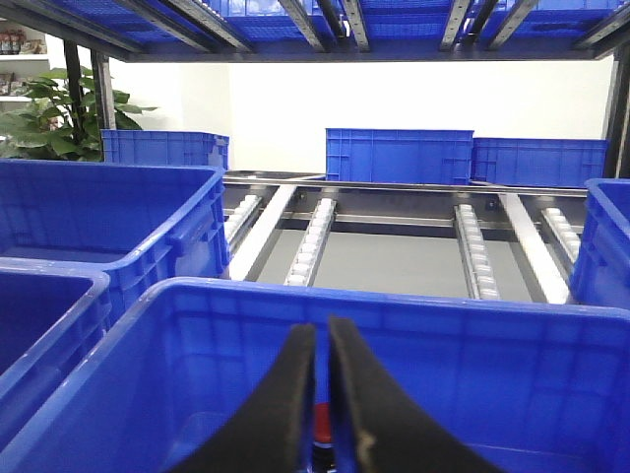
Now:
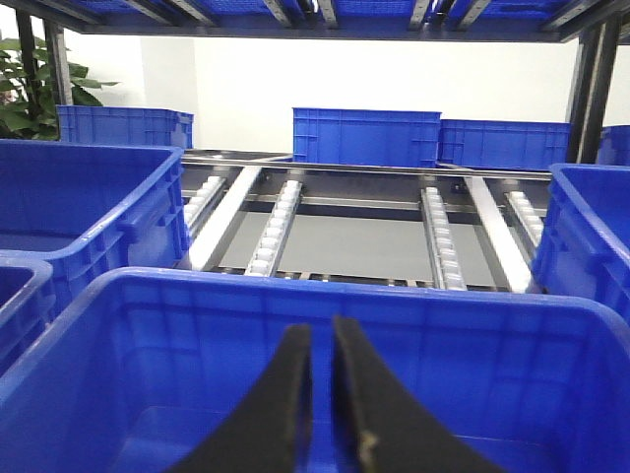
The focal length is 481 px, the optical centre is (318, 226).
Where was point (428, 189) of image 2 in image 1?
[462, 206]
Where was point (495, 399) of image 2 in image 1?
[535, 411]
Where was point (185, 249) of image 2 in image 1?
[225, 264]
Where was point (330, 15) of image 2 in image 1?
[362, 38]
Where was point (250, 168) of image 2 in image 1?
[285, 186]
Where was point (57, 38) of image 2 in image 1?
[103, 67]
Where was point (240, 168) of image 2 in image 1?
[276, 187]
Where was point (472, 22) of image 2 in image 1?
[503, 41]
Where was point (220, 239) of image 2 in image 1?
[258, 255]
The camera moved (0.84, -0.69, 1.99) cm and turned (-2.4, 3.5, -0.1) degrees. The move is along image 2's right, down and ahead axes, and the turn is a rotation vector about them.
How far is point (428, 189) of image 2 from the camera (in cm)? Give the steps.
In image 1: (462, 206)
Lens distortion: small
Corrected for the turn = (462, 206) rotated by (2.4, -3.5, 0.1) degrees = (431, 186)
Shift in x = 431 - 428 = 3 px, too small to triangulate
Depth by eye: about 97.7 cm
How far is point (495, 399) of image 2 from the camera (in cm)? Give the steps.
In image 1: (535, 411)
Lens distortion: small
Corrected for the turn = (535, 411) rotated by (2.4, -3.5, 0.1) degrees = (497, 384)
Shift in y = 384 - 399 = -15 px
Pixels from centre = 384 - 226 = 158 px
Depth = (focal length * move down - pixels from centre * move ahead) / shift = (481 * (-0.69) - 158 * 1.99) / (-15) = (-331.89 - 314.42) / (-15) = -646.31 / (-15) = 43.1 cm
